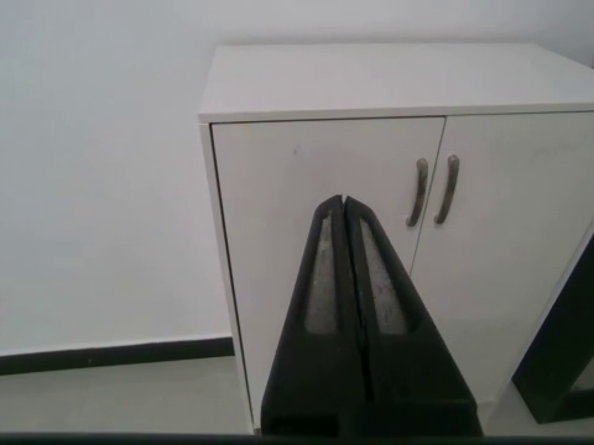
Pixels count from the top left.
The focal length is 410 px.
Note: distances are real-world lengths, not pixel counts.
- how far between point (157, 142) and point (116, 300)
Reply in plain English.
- Going straight from point (157, 142) to point (116, 300) covers 42.4 cm.
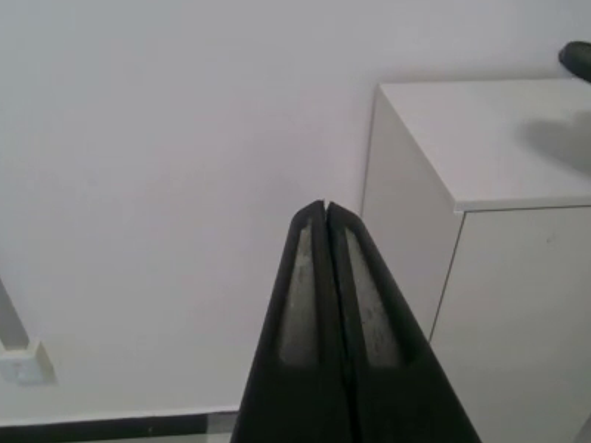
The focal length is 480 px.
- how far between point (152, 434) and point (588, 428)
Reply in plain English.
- Going straight from point (152, 434) to point (588, 428) covers 89.5 cm.
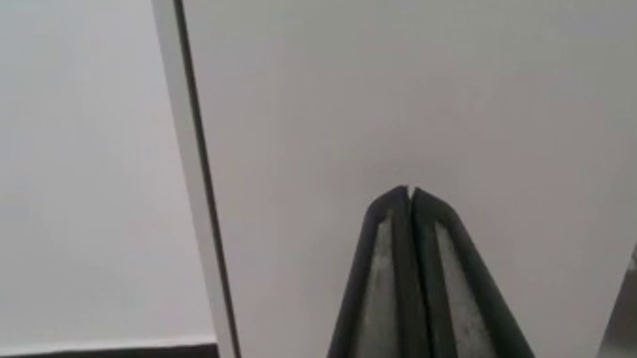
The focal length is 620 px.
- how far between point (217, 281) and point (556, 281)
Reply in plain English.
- Going straight from point (217, 281) to point (556, 281) covers 20.4 cm.
